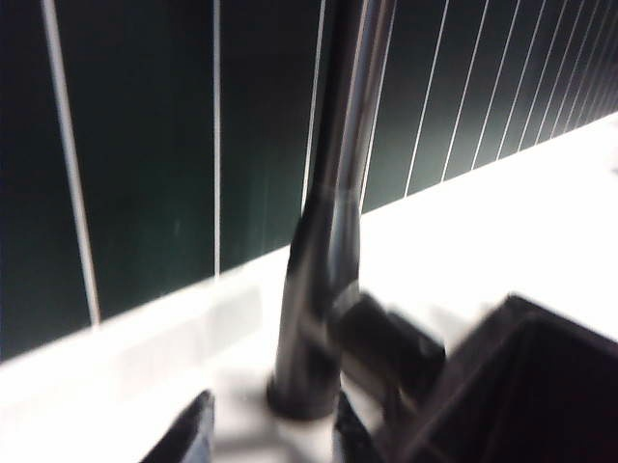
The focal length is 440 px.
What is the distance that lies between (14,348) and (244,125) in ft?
0.536

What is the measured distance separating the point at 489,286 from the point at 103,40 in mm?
376

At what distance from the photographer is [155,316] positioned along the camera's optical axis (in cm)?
25.4

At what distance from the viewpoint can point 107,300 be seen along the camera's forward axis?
0.776 ft

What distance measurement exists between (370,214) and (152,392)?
238mm

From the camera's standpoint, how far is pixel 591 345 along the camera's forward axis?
361 mm

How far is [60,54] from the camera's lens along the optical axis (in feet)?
0.584

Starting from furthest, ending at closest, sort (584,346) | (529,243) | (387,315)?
1. (529,243)
2. (584,346)
3. (387,315)

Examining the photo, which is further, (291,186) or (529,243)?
(529,243)

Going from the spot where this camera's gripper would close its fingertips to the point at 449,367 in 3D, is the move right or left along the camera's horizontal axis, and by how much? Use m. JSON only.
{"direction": "right", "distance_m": 0.104}

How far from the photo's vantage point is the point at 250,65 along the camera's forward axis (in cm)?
24.7

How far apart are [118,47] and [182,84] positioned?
3.4cm

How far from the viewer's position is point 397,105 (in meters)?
0.375

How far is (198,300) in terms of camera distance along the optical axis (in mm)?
271

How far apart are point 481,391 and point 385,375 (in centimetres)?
18.8

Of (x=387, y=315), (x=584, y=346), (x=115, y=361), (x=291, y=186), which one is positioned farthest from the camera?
(x=584, y=346)

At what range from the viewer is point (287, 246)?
33.4cm

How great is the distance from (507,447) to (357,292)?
11.97 inches

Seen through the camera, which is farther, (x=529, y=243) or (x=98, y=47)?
(x=529, y=243)

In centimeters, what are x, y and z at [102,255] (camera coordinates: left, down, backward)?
(10.9, 1.1, -22.4)

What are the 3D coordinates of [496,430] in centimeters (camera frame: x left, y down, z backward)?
(-17.2, 19.1, -42.4)

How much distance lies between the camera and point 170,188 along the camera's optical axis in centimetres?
23.7

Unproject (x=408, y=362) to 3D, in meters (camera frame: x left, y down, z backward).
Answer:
(-0.041, 0.058, -0.196)

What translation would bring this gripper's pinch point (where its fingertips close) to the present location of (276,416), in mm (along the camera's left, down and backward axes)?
(15, 73, -170)

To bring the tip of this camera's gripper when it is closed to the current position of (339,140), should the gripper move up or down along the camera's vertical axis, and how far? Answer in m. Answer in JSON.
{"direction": "up", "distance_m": 0.080}

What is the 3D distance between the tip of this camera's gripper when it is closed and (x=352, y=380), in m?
0.130

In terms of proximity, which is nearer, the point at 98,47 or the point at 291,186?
the point at 98,47
